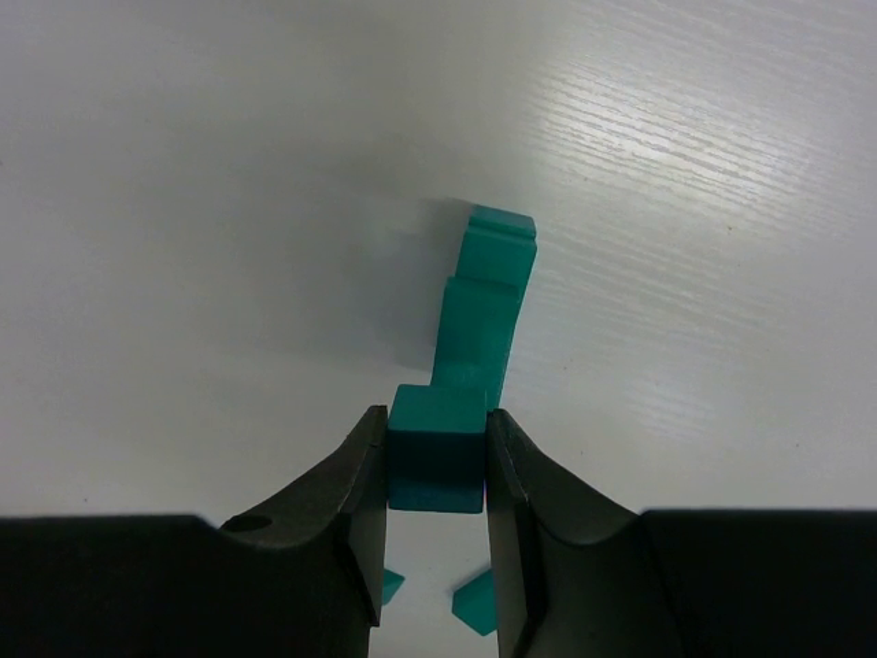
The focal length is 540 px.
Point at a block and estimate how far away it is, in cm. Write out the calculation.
Pixel: (436, 424)
Edge pixels: (433, 510), (438, 387)
Span in the image = sqrt((438 - 433)^2 + (510 - 387)^2) = 123 px
Physical span ≈ 3.3 cm
Depth = focal length * physical span / span in the image = 540 * 3.3 / 123 = 14.5 cm
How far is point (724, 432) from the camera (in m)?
0.243
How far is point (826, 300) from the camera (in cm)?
21.5
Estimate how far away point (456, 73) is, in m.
0.194
